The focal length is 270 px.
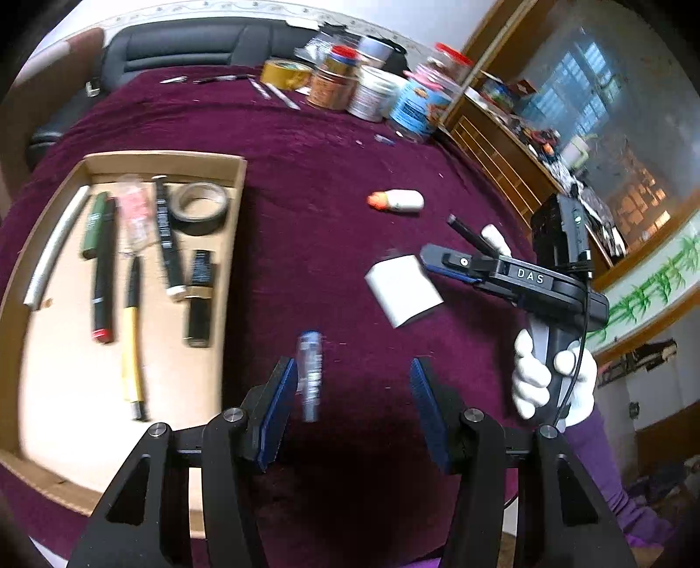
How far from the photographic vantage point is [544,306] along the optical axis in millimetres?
176

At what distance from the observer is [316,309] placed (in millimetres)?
220

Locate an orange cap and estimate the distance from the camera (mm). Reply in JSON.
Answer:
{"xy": [378, 201], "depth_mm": 307}

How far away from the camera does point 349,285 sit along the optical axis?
0.805ft

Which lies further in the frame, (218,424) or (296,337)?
(296,337)

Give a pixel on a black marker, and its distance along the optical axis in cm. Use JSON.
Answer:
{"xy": [169, 235], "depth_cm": 17.9}

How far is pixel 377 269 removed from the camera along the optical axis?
0.811 feet

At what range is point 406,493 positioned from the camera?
166 millimetres

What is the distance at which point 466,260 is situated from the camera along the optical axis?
209 millimetres

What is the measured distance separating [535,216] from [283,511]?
0.35 m

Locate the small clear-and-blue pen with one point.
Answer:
[309,371]

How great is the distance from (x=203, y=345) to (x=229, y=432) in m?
0.12

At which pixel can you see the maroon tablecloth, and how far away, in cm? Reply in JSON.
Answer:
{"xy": [314, 174], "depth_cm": 31.0}

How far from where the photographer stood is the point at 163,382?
0.14 m

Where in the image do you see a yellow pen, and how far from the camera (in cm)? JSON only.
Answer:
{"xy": [131, 341], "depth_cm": 14.2}

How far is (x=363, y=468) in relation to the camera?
0.17 m

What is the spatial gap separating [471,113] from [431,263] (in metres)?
1.39

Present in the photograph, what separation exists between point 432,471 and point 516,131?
1449 mm

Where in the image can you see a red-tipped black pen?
[103,280]

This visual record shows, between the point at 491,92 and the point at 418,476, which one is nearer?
the point at 418,476

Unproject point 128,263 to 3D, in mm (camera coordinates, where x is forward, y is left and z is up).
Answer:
(166, 185, 26)

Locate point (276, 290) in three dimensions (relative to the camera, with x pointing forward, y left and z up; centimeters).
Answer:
(21.4, 6.1, 0.4)

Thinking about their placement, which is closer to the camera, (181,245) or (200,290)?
(200,290)
